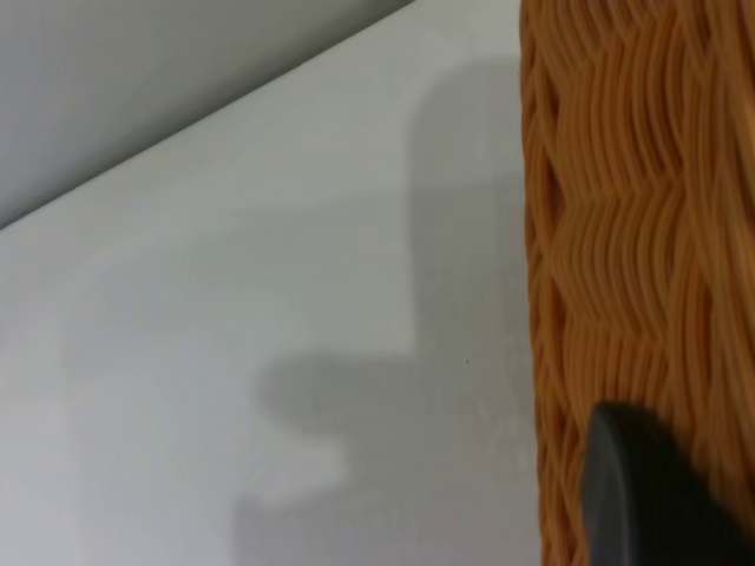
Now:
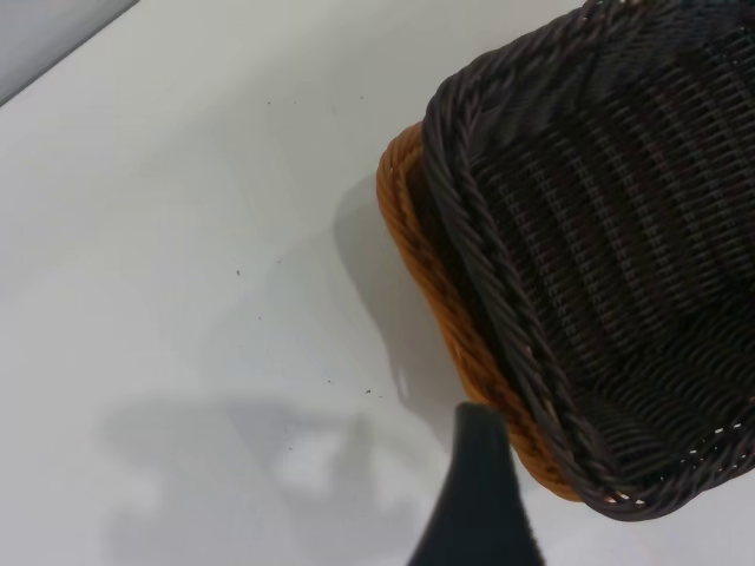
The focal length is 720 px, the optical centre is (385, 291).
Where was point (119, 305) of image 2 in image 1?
[419, 315]
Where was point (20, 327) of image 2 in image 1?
[305, 313]
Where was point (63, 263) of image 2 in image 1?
[367, 249]
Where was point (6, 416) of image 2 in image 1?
[267, 415]
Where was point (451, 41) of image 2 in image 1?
out of view
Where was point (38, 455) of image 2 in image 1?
[291, 472]
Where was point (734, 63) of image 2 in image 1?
out of view
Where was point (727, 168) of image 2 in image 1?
out of view
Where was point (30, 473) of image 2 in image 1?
[277, 491]
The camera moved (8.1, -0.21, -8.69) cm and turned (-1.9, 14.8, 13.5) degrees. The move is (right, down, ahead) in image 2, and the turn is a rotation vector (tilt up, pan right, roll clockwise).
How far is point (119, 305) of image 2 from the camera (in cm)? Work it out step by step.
In image 1: (419, 315)
Lens distortion: small
Without the rotation = (419, 315) rotated by (1.9, -14.8, -13.5) degrees = (234, 305)
Shift in x = 234 − 119 = 115 px
Pixels from centre = 234 − 385 = -151 px
Depth = (focal length × move right − pixels from centre × move ahead) ÷ shift = (720 × 8.1 − (-151) × (-8.69)) ÷ 115 = (5832 − 1312.19) ÷ 115 = 4519.81 ÷ 115 = 39.3 cm
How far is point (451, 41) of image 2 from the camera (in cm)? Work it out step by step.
In image 1: out of view, so can't triangulate
Depth by eye ≈ 47.1 cm
